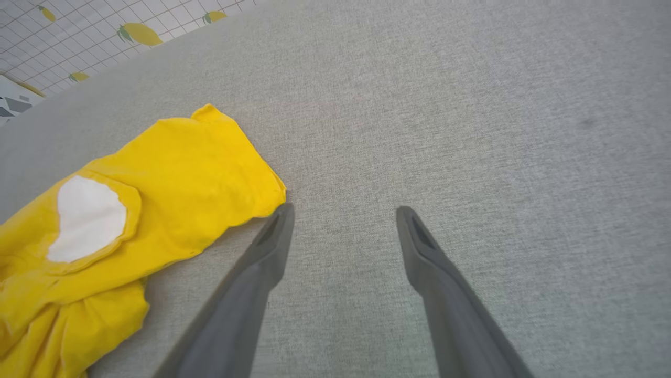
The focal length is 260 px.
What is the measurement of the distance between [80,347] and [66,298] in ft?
0.090

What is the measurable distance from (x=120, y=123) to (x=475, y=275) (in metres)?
0.337

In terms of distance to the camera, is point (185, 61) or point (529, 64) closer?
point (529, 64)

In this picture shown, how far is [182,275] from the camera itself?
0.552ft

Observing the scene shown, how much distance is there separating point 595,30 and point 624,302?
0.173m

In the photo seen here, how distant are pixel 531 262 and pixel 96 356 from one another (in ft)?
0.789

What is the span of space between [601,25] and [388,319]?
236 mm

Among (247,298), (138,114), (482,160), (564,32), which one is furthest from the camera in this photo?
(138,114)

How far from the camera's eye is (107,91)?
1.016 ft

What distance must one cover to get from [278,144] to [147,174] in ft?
0.309

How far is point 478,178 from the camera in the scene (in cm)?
14.3

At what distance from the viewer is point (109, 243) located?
0.506ft

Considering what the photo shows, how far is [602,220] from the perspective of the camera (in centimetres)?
12.3

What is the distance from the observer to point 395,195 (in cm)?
15.1

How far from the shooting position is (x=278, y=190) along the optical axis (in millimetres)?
162

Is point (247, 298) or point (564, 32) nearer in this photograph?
point (247, 298)

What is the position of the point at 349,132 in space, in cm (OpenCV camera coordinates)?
(0.8, -3.7, 17.6)

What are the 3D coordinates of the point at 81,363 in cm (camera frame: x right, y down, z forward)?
(-14.5, 10.0, 13.8)

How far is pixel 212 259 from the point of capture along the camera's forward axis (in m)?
0.167

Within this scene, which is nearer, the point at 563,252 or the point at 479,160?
the point at 563,252

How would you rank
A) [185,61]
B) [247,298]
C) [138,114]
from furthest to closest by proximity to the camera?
1. [185,61]
2. [138,114]
3. [247,298]

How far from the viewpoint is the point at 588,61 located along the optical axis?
15.7cm

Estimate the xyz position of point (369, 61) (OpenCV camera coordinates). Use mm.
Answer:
(25, -98, 200)
